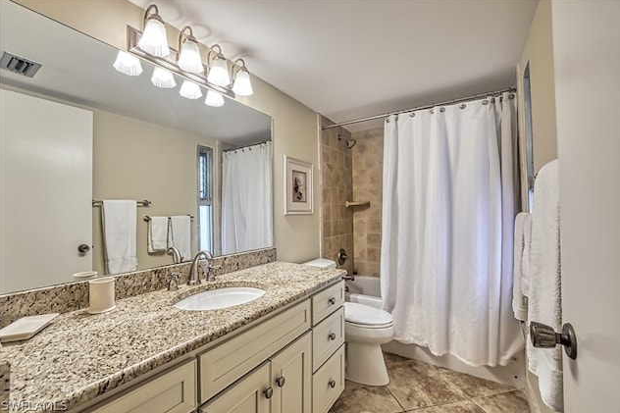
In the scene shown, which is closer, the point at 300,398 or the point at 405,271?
the point at 300,398

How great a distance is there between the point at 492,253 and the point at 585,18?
5.74 ft

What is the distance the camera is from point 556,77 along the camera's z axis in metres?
0.63

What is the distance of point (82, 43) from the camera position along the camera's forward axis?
3.55 feet

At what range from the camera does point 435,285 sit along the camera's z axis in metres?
2.07

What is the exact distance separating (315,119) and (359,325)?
1.83 meters

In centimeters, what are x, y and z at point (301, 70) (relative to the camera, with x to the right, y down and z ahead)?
(-5, -92, 179)

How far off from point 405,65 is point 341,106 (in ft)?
2.45

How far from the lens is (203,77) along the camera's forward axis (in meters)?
1.54

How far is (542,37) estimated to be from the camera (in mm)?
1204

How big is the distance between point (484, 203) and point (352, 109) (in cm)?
137

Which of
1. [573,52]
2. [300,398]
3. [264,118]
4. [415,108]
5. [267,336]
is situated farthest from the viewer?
[415,108]

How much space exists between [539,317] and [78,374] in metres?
1.28

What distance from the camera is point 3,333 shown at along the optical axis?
76 centimetres

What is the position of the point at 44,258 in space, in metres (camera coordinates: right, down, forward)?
(-0.95, 0.19, 0.97)

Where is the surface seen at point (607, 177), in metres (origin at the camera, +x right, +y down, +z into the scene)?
(0.45, -0.04, 0.40)

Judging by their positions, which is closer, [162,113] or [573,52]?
[573,52]

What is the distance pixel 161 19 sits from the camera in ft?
4.02

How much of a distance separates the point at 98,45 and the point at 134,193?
628 millimetres

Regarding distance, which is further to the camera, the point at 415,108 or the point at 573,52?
the point at 415,108

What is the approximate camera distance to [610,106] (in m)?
0.38

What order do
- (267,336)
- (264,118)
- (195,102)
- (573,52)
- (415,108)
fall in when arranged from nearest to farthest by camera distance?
(573,52), (267,336), (195,102), (264,118), (415,108)

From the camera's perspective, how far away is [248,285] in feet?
4.61
